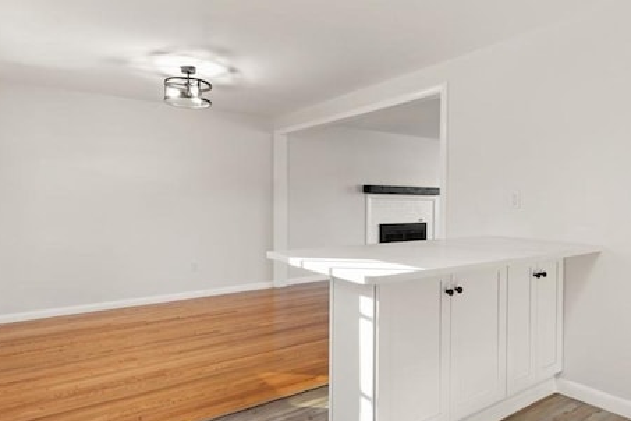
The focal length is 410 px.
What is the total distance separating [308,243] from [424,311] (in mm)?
4236

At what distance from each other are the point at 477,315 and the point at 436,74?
216 cm

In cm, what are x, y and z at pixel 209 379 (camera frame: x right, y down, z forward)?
(-74, 118, 294)

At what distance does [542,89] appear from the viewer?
2.73 m

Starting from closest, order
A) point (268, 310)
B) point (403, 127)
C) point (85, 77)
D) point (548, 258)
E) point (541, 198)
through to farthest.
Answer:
point (548, 258) → point (541, 198) → point (85, 77) → point (268, 310) → point (403, 127)

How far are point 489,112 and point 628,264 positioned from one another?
53.9 inches

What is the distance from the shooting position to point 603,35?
2413 millimetres

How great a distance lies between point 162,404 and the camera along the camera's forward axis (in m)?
2.59

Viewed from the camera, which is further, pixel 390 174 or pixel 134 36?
pixel 390 174

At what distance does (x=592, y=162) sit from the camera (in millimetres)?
2484

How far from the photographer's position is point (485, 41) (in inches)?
115

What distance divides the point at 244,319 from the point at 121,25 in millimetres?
2936

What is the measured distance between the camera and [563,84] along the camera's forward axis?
262 cm

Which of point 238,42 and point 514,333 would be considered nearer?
point 514,333

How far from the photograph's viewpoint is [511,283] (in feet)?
7.64

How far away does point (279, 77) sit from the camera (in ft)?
12.8

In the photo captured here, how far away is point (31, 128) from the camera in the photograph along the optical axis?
4.34 metres

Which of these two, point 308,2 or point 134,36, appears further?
point 134,36

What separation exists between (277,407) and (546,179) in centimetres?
227

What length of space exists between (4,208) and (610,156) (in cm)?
524

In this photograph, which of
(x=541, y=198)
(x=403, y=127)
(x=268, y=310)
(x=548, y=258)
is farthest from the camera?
(x=403, y=127)

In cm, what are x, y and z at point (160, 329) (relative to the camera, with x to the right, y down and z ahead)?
(-149, 115, 408)

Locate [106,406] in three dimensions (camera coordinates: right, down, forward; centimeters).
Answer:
(-127, 119, 259)
